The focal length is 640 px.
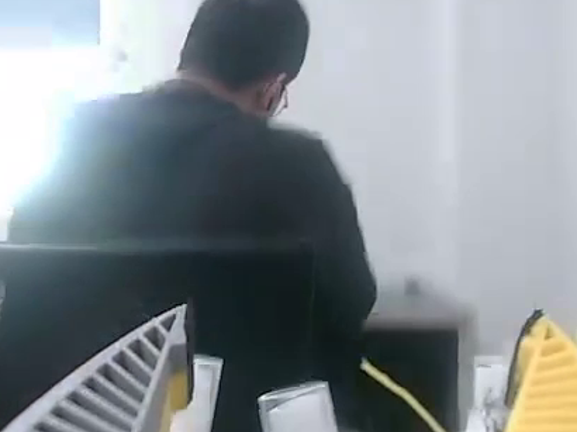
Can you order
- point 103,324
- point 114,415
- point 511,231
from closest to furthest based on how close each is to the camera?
1. point 114,415
2. point 103,324
3. point 511,231

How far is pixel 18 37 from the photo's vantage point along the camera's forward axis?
2153 mm

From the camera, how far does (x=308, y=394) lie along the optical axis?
18.3 centimetres

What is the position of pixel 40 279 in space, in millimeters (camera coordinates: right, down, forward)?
(-211, 54, 538)

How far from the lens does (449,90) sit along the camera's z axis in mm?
1714

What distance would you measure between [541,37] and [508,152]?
0.30 m

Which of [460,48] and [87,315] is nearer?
[87,315]

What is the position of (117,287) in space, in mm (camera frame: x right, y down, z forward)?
(-145, 61, 541)

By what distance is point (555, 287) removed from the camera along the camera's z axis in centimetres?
151.6

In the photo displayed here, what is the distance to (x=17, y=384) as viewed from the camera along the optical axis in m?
0.55

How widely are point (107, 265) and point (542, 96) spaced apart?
1.33 metres

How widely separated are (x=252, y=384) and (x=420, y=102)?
1320mm

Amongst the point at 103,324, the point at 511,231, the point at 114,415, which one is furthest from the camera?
the point at 511,231

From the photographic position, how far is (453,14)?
66.48 inches

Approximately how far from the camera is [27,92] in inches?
84.20

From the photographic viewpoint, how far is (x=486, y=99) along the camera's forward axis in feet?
5.35

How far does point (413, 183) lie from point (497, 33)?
17.09 inches

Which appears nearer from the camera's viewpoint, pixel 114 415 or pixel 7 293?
pixel 114 415

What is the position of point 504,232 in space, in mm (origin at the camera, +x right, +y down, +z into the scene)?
(522, 40, 1580)

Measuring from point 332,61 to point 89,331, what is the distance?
1409 millimetres

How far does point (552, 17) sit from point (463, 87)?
26.2 centimetres

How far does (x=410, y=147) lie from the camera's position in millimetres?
1736
